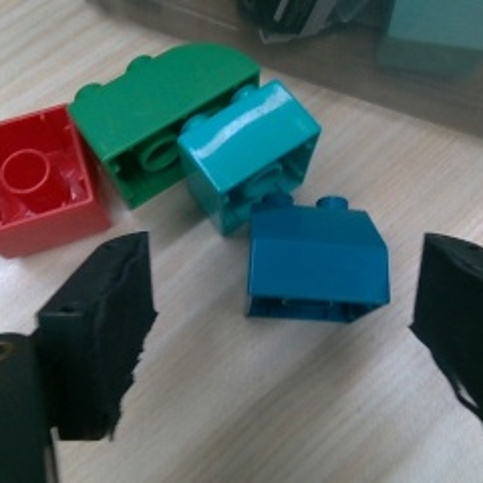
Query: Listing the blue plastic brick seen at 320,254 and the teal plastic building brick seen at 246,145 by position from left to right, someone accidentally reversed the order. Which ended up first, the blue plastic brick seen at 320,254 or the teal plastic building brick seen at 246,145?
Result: the blue plastic brick
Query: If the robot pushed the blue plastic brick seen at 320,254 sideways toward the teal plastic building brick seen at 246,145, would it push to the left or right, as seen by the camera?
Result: left
